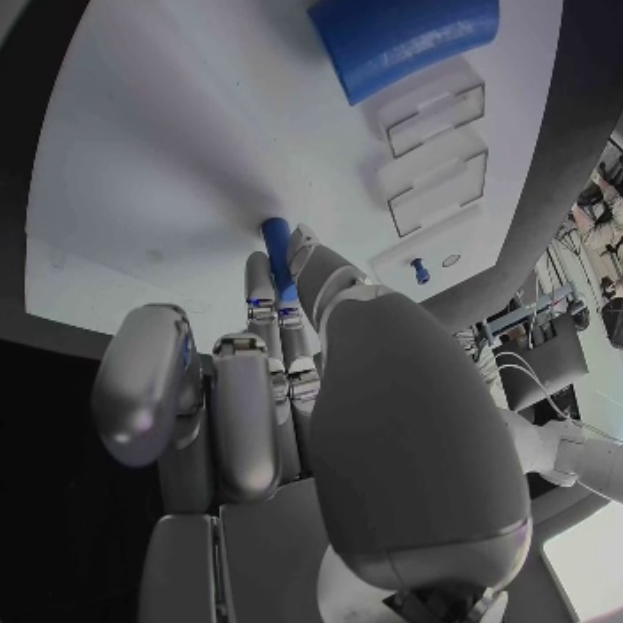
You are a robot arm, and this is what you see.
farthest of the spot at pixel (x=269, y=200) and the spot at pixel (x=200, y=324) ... the spot at pixel (x=200, y=324)
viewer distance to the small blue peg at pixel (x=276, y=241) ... 13.4 cm
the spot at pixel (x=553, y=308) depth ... 99.6 cm
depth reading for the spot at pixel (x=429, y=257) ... 22.0 cm
